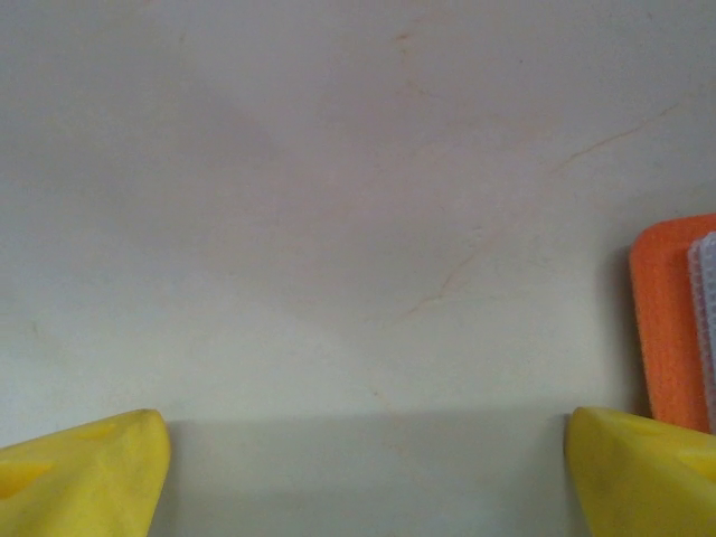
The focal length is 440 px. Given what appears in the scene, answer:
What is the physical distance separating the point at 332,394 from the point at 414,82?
71mm

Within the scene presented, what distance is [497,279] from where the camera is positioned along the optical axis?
9.6 cm

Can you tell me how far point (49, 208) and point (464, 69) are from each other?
0.10 metres

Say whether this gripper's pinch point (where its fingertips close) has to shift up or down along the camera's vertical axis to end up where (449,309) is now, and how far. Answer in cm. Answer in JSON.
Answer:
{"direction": "up", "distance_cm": 2.6}

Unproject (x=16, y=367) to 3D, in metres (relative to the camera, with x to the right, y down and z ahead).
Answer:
(-0.081, 0.024, 0.103)

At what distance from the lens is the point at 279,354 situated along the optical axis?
99 millimetres

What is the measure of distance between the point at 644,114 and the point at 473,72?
38 mm

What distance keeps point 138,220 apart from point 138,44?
0.04m

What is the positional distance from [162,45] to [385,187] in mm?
61

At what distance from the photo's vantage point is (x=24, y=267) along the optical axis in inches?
4.05

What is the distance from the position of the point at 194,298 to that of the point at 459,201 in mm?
63

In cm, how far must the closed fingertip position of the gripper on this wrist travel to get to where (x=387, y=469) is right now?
1.2

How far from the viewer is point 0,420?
0.339ft

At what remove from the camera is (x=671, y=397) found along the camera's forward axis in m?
0.09

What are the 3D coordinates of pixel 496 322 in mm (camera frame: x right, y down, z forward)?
(30, 12, 96)

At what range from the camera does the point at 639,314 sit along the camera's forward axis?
88 mm

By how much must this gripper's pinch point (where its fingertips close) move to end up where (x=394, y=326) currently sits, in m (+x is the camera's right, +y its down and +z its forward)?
(0.006, -0.022, 0.004)

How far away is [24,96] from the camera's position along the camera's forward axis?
4.05 inches

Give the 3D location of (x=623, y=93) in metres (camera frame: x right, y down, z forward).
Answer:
(0.057, -0.038, 0.094)

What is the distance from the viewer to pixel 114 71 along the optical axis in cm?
10.1

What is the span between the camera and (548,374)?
95 mm

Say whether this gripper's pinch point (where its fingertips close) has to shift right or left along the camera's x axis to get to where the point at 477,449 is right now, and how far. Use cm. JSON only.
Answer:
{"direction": "right", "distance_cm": 2.4}
